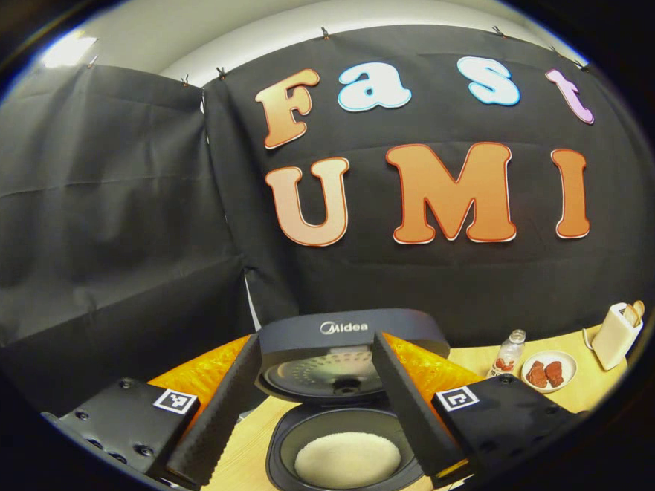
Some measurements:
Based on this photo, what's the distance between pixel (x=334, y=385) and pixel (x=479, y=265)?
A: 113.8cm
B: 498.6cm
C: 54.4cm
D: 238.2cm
C
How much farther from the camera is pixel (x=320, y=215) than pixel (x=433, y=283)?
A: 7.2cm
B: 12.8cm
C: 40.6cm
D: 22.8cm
B
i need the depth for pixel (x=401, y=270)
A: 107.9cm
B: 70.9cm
B
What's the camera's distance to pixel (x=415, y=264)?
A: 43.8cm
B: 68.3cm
B
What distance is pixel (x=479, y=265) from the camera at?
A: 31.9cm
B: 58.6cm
B
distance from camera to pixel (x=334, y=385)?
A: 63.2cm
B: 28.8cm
B
